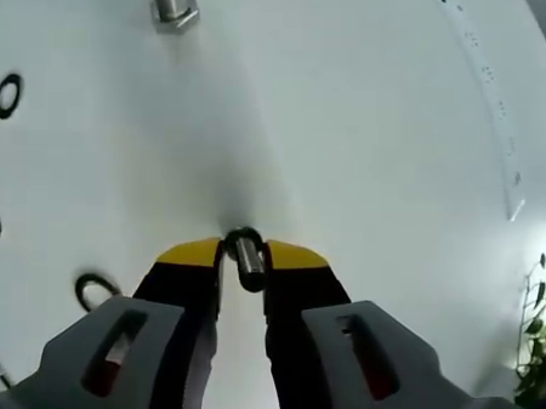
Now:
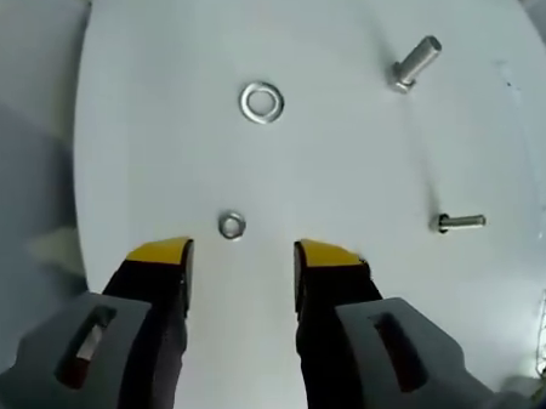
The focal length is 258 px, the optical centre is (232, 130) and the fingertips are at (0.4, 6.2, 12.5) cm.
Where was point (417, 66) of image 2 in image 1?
out of view
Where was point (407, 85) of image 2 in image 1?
[182, 21]
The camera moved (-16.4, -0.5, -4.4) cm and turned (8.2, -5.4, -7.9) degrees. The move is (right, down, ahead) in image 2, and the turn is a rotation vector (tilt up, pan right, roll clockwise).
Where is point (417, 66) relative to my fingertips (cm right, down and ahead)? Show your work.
In image 1: out of view, so can't triangulate
Depth by eye: about 17.3 cm
Right of the camera: about 15.7 cm
Down from the camera: about -5.5 cm
Offset = (right, down, depth) - fingertips = (15.7, -5.5, 17.3) - (0.4, 6.2, 12.5) = (15.3, -11.7, 4.8) cm
Would closing now pinch that exact spot? no
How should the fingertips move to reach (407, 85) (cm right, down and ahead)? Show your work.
In image 1: (182, 21)
Lens distortion: too large to triangulate
Depth by eye: about 19.8 cm
Right of the camera: about 16.2 cm
Down from the camera: about -4.2 cm
Offset = (right, down, depth) - fingertips = (16.2, -4.2, 19.8) - (0.4, 6.2, 12.5) = (15.8, -10.4, 7.3) cm
Would closing now pinch that exact spot? no
